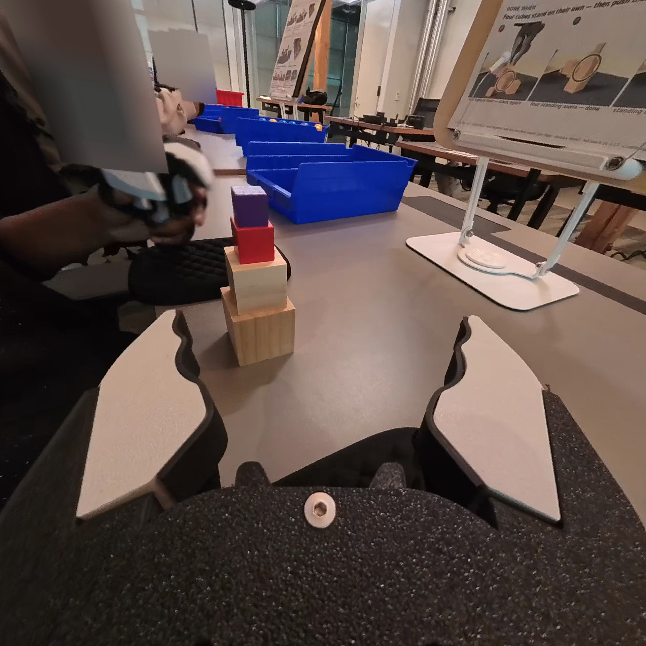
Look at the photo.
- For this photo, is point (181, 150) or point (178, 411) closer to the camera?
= point (178, 411)
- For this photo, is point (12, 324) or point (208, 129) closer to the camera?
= point (12, 324)
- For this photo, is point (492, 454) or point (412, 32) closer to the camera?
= point (492, 454)
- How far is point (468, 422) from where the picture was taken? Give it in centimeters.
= 7.0
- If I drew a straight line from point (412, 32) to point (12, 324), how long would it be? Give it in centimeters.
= 701.8
